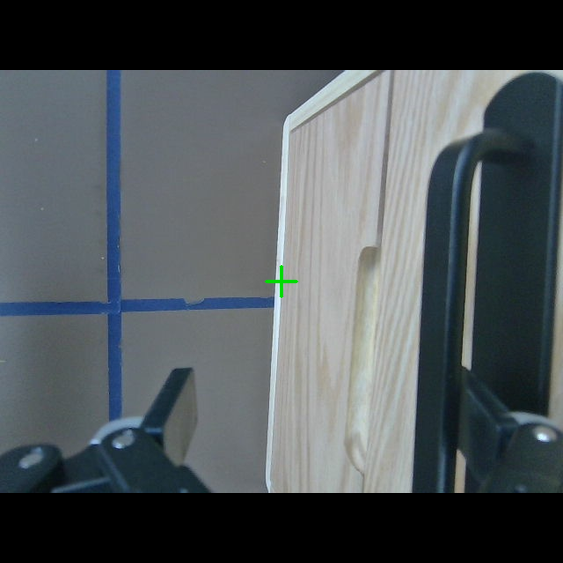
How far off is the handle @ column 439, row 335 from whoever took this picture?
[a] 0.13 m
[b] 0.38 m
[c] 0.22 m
a
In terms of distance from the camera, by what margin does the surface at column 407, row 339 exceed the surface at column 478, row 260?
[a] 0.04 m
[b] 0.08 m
a
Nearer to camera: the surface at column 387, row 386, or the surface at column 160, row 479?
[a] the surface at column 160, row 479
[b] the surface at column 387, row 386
a
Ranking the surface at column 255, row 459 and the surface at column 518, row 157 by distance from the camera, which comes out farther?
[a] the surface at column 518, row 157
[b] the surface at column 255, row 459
b
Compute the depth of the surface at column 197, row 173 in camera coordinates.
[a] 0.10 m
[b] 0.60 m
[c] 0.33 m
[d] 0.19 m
c
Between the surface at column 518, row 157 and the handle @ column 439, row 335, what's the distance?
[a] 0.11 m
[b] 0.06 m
b
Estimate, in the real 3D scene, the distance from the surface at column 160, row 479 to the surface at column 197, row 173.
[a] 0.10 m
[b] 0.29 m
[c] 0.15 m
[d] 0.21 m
b
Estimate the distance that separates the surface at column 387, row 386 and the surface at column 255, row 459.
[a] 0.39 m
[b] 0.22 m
b
